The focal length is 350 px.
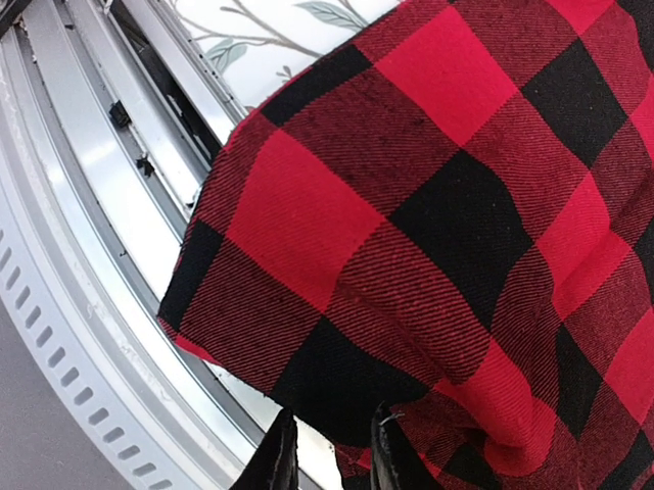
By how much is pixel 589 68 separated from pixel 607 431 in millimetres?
144

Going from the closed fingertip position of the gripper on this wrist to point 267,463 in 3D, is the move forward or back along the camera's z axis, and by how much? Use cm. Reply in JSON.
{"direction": "back", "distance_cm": 2.9}

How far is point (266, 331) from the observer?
9.9 centimetres

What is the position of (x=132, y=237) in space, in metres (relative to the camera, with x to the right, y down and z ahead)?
(-0.073, -0.002, 0.115)

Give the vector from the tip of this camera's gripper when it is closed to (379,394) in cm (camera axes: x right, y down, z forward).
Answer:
(1.3, -0.8, 0.1)

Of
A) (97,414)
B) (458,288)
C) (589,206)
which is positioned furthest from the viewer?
(97,414)

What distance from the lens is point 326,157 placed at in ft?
0.291

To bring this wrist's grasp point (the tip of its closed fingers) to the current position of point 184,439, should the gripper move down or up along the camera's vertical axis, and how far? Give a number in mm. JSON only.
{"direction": "down", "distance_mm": 28}

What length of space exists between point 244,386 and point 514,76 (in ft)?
0.482

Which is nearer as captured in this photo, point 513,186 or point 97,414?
point 513,186

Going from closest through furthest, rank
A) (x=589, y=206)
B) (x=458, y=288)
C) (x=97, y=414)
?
(x=458, y=288) < (x=589, y=206) < (x=97, y=414)

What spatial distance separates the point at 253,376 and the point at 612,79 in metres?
0.174

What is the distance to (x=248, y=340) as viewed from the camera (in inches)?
3.96

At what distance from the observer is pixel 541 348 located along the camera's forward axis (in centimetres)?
9.4

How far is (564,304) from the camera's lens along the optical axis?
4.06 inches

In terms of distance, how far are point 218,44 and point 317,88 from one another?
1.86 inches

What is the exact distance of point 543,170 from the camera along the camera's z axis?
0.099 metres

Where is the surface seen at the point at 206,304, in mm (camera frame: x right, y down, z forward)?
(-38, 19, 102)

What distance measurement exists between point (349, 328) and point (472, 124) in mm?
72

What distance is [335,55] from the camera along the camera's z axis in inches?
3.95

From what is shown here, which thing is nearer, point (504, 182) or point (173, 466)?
point (504, 182)

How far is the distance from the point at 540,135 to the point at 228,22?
0.118 metres

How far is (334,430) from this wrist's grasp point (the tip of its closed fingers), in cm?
1.0

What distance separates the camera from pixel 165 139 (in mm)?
112

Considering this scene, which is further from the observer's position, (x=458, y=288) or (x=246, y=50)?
(x=246, y=50)

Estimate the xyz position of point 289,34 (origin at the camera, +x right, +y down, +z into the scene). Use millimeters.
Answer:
(-14, -74, 107)

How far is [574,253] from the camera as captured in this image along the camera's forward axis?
99 mm
